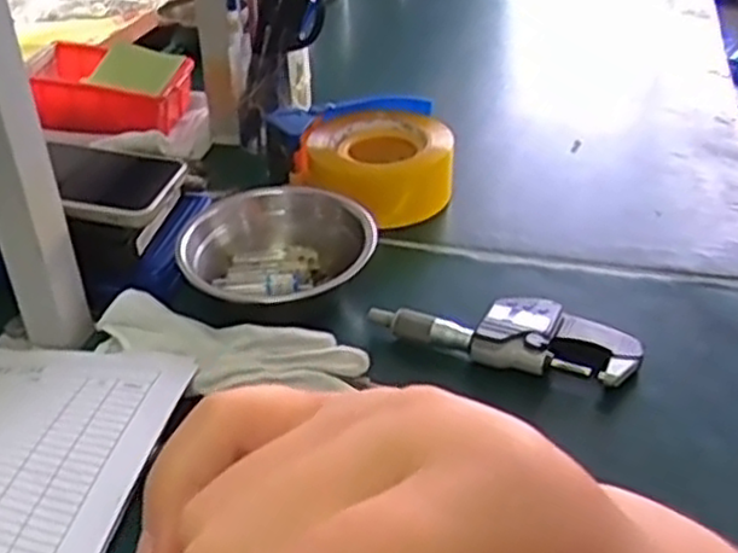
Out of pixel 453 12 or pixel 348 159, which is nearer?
pixel 348 159

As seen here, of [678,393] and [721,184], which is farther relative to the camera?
[721,184]

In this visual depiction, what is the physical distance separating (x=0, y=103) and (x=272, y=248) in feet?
0.703

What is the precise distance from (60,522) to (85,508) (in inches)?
0.50

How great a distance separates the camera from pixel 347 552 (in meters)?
0.116

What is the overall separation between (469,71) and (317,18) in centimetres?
74.8

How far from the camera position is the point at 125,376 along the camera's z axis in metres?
0.484

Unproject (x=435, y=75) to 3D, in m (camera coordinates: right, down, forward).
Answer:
(0.106, -0.324, 1.359)

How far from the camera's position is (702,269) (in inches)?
23.02

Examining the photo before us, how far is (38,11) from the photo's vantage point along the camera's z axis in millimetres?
1039

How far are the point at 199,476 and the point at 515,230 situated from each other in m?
0.506

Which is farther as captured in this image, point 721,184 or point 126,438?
point 721,184

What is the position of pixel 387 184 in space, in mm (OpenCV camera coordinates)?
(13, -70, 635)

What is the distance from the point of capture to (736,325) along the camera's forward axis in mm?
537

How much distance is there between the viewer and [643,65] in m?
1.092

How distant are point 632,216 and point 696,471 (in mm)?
229

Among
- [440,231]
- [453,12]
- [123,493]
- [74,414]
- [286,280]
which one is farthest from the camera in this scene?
[453,12]

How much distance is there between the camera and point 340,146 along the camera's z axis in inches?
26.02

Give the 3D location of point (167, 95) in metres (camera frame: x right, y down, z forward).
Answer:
(-0.177, -0.158, 0.727)

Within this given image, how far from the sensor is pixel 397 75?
136.4 centimetres

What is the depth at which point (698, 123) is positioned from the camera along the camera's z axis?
755 mm

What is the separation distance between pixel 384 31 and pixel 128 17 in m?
0.418

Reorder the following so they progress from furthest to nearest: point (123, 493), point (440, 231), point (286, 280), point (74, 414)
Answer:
point (440, 231) → point (286, 280) → point (74, 414) → point (123, 493)
